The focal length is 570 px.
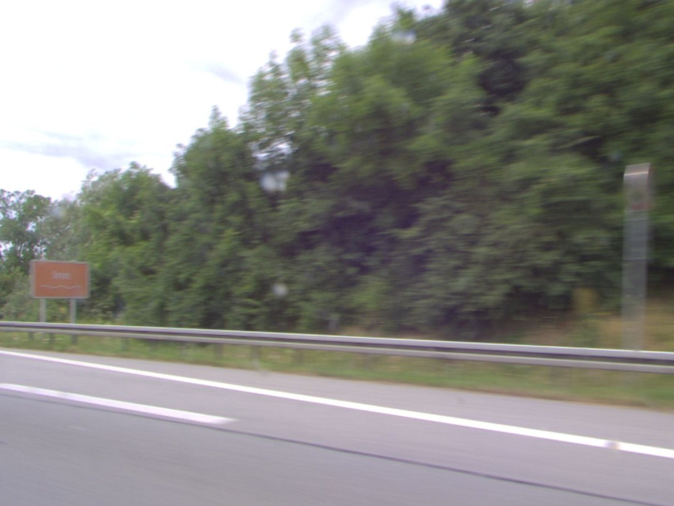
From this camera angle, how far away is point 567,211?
12.9 metres

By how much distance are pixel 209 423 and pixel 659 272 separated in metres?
12.1

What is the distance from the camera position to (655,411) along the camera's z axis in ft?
24.2

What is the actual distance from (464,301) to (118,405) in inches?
317

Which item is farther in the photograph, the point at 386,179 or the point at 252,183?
the point at 252,183

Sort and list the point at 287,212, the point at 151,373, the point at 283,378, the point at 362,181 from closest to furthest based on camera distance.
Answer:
the point at 283,378, the point at 151,373, the point at 362,181, the point at 287,212

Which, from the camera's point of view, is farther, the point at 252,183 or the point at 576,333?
the point at 252,183

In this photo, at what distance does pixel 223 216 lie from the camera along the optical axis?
1976cm

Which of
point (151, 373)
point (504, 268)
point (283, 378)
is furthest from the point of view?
point (504, 268)

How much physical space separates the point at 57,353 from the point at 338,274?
8488 mm

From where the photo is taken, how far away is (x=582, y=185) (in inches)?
554

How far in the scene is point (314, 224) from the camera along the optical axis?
60.2 ft

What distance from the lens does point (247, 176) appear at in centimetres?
1974

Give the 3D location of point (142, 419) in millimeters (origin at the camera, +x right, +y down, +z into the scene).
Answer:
(-2525, 2109, 7805)

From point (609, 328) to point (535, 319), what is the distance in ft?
6.23

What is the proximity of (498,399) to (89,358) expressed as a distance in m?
11.8

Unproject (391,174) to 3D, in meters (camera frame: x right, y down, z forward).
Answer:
(1.46, -1.98, 15.25)

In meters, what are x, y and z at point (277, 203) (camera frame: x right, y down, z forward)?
(-2.01, -1.66, 20.81)

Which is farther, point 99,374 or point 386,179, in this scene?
point 386,179

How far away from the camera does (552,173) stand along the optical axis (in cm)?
1295

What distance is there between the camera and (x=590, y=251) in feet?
40.8

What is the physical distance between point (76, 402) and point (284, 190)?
34.4 ft

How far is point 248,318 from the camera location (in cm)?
1873
